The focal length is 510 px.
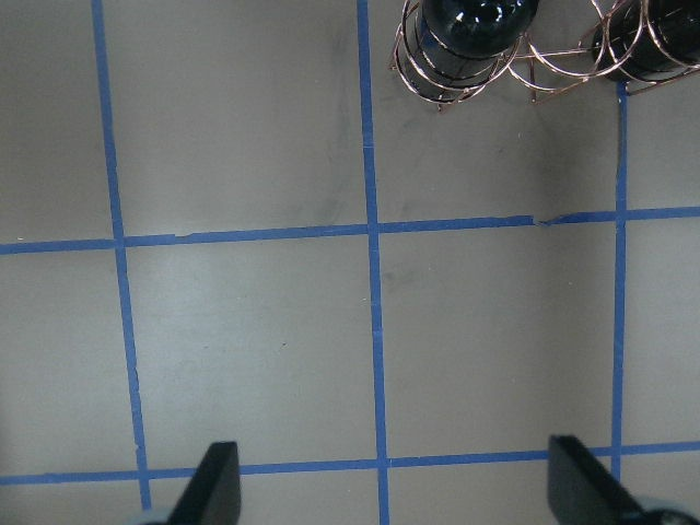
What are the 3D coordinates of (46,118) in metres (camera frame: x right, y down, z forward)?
(-0.290, -0.131, 0.470)

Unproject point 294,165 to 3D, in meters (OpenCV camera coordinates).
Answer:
(-0.058, -0.088, 0.475)

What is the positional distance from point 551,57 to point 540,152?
0.09 m

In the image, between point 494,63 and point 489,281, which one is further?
point 489,281

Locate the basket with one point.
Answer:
[442,86]

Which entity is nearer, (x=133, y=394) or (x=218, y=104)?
(x=218, y=104)

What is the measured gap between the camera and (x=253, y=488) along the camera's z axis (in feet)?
1.70

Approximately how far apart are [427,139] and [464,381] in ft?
0.78

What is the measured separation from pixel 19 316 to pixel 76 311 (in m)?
0.06

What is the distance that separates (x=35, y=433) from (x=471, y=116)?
534 mm

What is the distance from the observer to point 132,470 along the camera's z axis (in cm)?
51.4

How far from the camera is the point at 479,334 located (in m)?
0.50

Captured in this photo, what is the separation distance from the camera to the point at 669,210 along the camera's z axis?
0.48 meters

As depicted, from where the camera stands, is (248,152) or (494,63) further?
(248,152)

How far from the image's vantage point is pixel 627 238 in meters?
0.48

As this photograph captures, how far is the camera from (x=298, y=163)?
1.559 ft

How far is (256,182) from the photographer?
0.48m

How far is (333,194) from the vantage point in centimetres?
47.9
